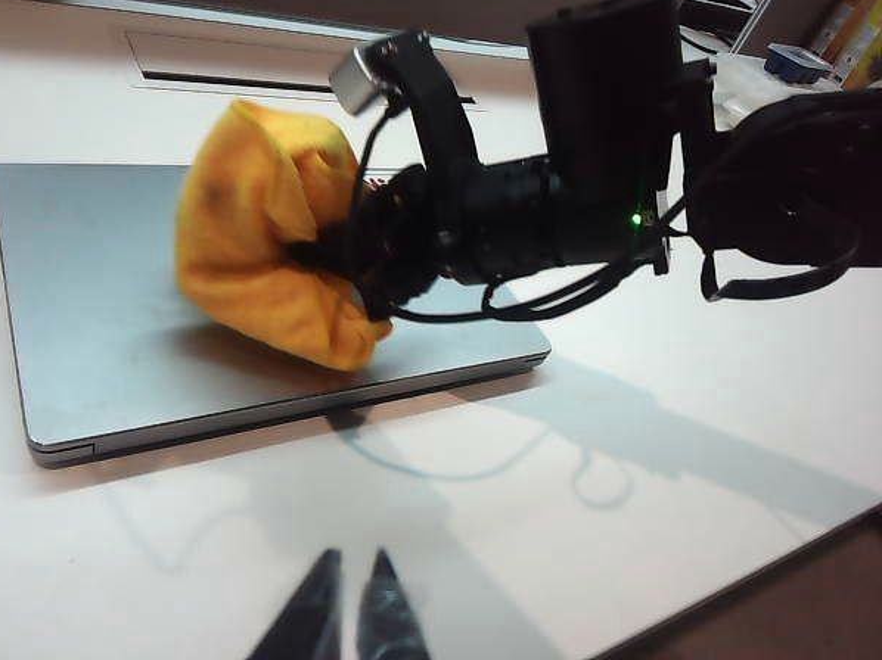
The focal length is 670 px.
The lid @ (87, 276) left of the gripper? Format: JSON
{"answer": true}
How far in front of the tool tip does the lid @ (87, 276) sit along the gripper's pointing direction, ignoring sideways offset (millimeters)? Format: JSON
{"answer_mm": 286}
